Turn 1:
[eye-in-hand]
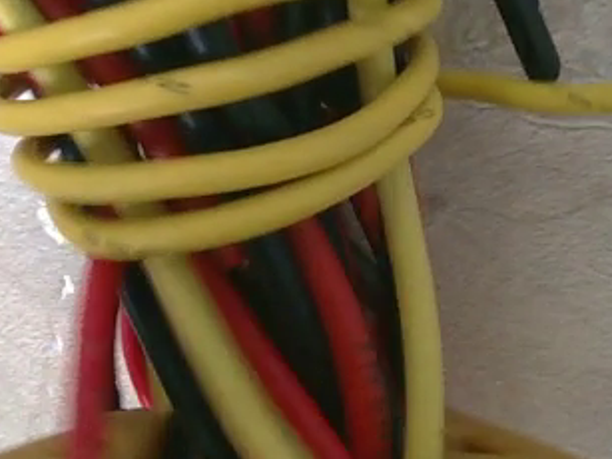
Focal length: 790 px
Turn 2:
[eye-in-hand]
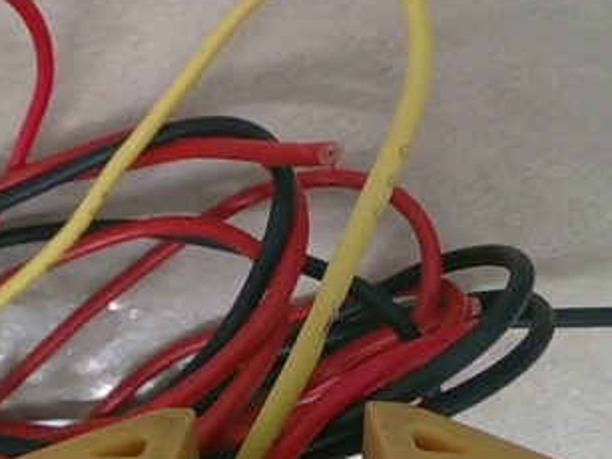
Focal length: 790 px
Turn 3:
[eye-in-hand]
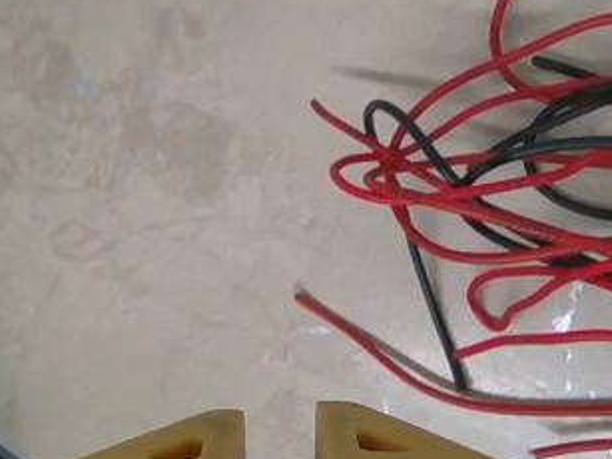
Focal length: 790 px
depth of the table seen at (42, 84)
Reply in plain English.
About 0.396 meters.
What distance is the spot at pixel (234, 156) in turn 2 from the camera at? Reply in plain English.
About 0.123 meters from the camera.
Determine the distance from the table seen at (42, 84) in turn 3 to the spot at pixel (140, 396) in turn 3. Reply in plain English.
~0.165 meters
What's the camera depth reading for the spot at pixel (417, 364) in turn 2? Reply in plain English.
Looks like 0.110 meters.
